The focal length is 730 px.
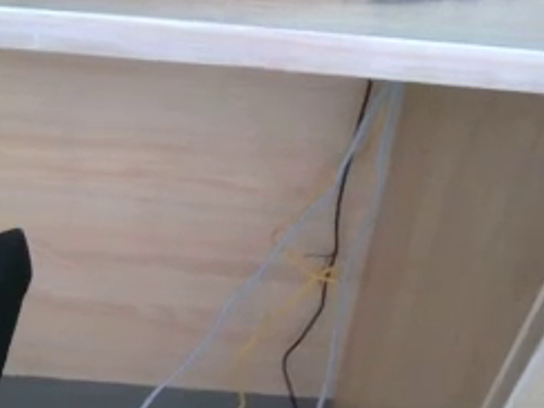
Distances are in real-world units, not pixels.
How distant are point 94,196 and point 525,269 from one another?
67.2 centimetres

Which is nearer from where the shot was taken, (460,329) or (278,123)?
(460,329)

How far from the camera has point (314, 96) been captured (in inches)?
34.12

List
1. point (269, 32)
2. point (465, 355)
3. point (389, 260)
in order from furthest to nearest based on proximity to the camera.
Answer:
1. point (389, 260)
2. point (465, 355)
3. point (269, 32)

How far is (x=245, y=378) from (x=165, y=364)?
0.446 ft

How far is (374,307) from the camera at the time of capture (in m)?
0.897

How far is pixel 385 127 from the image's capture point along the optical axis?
0.855 metres

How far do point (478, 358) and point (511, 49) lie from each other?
0.892 ft

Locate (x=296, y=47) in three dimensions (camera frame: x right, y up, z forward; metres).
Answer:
(0.009, 0.060, 0.291)

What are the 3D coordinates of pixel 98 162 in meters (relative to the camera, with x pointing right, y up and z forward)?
(-0.222, 0.050, 0.944)

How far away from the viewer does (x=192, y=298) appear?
1095 mm

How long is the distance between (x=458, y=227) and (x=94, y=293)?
67.7cm

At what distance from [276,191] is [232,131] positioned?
0.106 m

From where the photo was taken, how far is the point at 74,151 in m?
0.936

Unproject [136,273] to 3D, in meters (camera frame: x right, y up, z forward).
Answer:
(-0.200, -0.105, 1.070)

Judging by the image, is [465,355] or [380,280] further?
[380,280]

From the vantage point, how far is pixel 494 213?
1.652ft

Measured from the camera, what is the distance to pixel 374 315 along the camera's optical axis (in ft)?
2.923

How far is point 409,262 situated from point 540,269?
0.324 metres

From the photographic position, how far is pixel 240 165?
934 millimetres

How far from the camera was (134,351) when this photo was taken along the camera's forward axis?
1.183 metres

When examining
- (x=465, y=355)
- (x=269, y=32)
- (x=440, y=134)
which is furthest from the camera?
(x=440, y=134)

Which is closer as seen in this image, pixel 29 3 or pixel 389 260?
pixel 29 3
